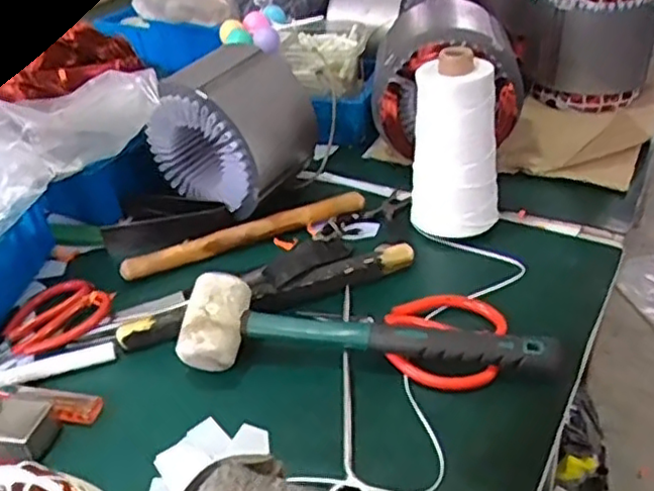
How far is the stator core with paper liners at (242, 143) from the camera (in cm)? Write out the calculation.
Edges: (164, 178), (301, 83)
True size ≈ 17.2 cm
Apparent size = sqrt((301 - 164)^2 + (178 - 83)^2) = 167 px
Focal length ≈ 670 px
Depth = focal length * true size / apparent size = 670 * 17.2 / 167 = 69.0 cm
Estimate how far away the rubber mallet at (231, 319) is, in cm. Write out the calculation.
Edges: (177, 341), (561, 344)
True size ≈ 30.0 cm
Apparent size = sqrt((561 - 177)^2 + (344 - 341)^2) = 384 px
Depth = focal length * true size / apparent size = 670 * 30.0 / 384 = 52.3 cm
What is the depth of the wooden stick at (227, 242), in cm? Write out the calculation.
Edges: (119, 273), (364, 197)
True size ≈ 25.6 cm
Apparent size = sqrt((364 - 119)^2 + (273 - 197)^2) = 257 px
Depth = focal length * true size / apparent size = 670 * 25.6 / 257 = 66.7 cm
